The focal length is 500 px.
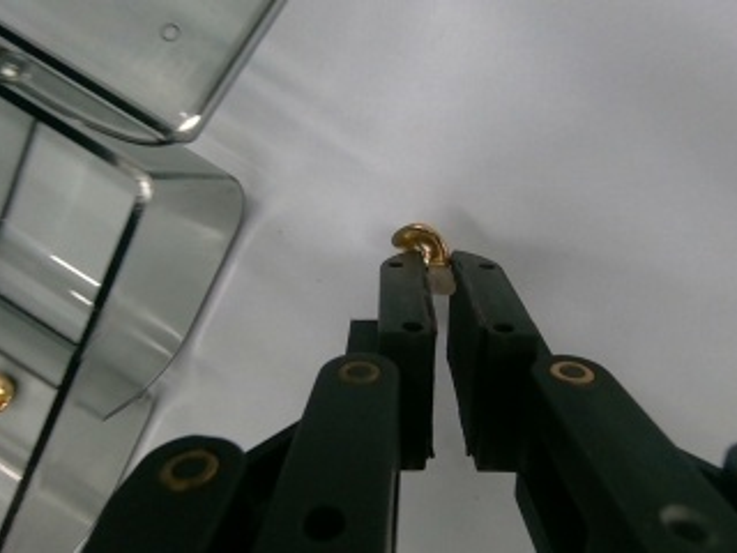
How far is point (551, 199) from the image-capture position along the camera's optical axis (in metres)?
0.109

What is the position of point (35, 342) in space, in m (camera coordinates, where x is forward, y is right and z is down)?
(0.145, -0.093, 0.018)

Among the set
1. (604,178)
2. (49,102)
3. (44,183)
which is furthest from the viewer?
(44,183)

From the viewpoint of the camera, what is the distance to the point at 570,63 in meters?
0.103

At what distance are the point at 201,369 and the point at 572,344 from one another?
0.095 m

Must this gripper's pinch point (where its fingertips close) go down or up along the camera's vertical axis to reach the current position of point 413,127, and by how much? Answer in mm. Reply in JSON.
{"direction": "up", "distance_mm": 40}

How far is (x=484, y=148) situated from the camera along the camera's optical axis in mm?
110

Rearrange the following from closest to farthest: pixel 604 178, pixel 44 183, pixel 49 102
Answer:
pixel 49 102 < pixel 604 178 < pixel 44 183

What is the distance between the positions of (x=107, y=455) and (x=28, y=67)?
0.355 feet

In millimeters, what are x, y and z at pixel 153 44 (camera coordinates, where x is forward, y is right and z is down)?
(121, -51, -55)

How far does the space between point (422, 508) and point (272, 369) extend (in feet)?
0.175

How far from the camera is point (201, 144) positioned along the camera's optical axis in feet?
0.405

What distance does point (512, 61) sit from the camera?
0.105m

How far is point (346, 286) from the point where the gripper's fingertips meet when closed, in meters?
0.023

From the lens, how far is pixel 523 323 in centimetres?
7.3

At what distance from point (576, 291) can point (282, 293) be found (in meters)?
0.071

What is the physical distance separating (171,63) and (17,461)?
0.416 ft

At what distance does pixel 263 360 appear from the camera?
13.2 centimetres

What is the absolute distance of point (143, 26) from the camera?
0.120 metres

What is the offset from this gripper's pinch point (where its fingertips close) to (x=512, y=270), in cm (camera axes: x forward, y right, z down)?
(0.2, 1.8, -0.8)

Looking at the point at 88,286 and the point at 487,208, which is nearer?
the point at 487,208

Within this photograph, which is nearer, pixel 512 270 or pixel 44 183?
pixel 512 270

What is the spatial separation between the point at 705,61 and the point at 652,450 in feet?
0.281

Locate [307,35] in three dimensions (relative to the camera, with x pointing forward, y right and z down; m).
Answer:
(0.113, -0.014, -0.054)

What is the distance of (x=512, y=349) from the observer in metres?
0.071

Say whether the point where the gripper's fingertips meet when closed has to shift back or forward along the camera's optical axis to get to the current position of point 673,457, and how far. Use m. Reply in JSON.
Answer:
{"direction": "back", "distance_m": 0.060}

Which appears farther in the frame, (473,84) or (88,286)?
(88,286)
